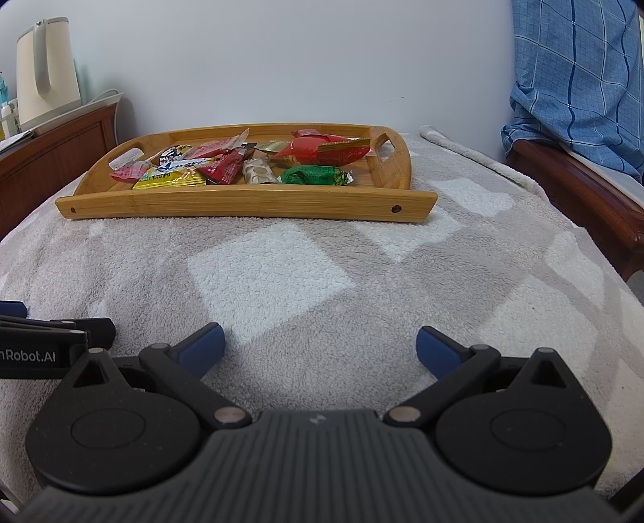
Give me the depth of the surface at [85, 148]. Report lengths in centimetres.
48.6 cm.
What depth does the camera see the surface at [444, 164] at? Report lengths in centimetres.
38.5 cm.
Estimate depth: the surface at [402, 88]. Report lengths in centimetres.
56.4 cm.
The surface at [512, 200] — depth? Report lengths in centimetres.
29.5 cm.
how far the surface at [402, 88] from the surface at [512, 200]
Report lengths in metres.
0.406 m.
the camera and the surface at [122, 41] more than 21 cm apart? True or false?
True.
